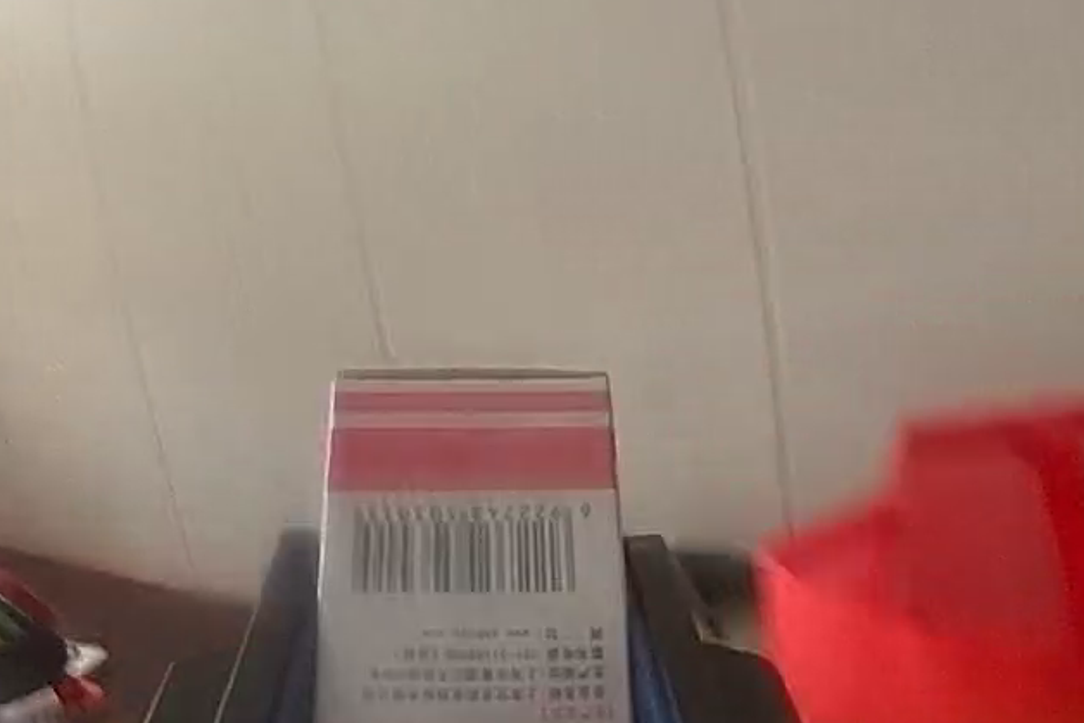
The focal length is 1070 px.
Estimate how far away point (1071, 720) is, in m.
0.273
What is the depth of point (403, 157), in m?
0.972
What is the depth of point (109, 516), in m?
1.389
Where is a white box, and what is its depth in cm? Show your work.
Pixel: (473, 582)
Edges: (316, 588), (627, 588)
Size in pixels = 627 - 316 = 311 px
True size ~ 3.3 cm
Distance from the camera = focal length * true size / size in pixels = 1070 * 3.3 / 311 = 11.4 cm
